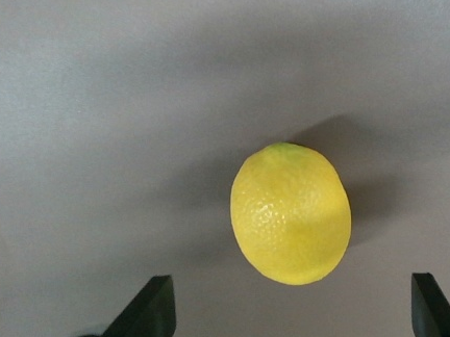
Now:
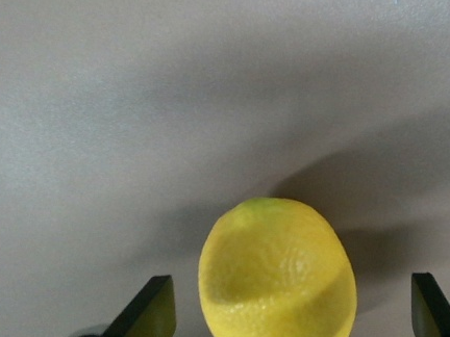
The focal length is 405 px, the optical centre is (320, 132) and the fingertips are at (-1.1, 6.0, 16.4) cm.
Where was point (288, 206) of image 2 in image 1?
[305, 150]
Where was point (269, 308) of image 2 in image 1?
[288, 223]
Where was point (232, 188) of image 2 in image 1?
[255, 137]
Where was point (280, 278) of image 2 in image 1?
[298, 202]
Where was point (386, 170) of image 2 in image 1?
[383, 130]
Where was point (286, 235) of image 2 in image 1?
[304, 171]
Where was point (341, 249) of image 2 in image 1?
[341, 187]
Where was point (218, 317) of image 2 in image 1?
[246, 230]
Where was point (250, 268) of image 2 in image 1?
[275, 194]
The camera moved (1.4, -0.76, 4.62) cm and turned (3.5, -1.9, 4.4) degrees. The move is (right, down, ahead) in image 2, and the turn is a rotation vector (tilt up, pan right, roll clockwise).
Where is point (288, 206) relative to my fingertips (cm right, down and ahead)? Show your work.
Same point in image 1: (305, 150)
Lens distortion: small
Corrected for the turn = (305, 150) rotated by (-3.5, 1.9, -4.4) degrees = (321, 175)
Disparity in x = 321 - 288 = 33 px
Pixels from centre = 321 - 320 = 1 px
Depth = (focal length * move right - pixels from centre * move ahead) / disparity = (405 * 1.4 - 1 * 4.62) / 33 = (567 - 4.62) / 33 = 562.38 / 33 = 17.0 cm
Right of the camera = (x - centre x) * depth / focal length = (288 - 320) * 17.0 / 405 = -1.3 cm
Down from the camera = (y - centre y) * depth / focal length = (206 - 132) * 17.0 / 405 = 3.1 cm
From the fingertips = (right, down, depth) - fingertips = (-1.3, 3.1, 17.0) - (-1.1, 6.0, 16.4) = (-0.2, -2.9, 0.6) cm
Would closing now pinch that exact spot? no
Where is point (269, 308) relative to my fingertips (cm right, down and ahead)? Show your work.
Same point in image 1: (288, 223)
Lens distortion: small
Corrected for the turn = (288, 223) rotated by (-3.5, 1.9, -4.4) degrees = (309, 251)
Disparity in y = 251 - 308 = -57 px
Pixels from centre = 251 - 132 = 119 px
Depth = (focal length * move down - pixels from centre * move ahead) / disparity = (405 * (-0.76) - 119 * 4.62) / (-57) = (-307.8 - 549.78) / (-57) = -857.58 / (-57) = 15.0 cm
Right of the camera = (x - centre x) * depth / focal length = (269 - 320) * 15.0 / 405 = -1.9 cm
Down from the camera = (y - centre y) * depth / focal length = (308 - 132) * 15.0 / 405 = 6.5 cm
From the fingertips = (right, down, depth) - fingertips = (-1.9, 6.5, 15.0) - (-1.1, 6.0, 16.4) = (-0.8, 0.5, -1.4) cm
Would closing now pinch that exact spot? yes
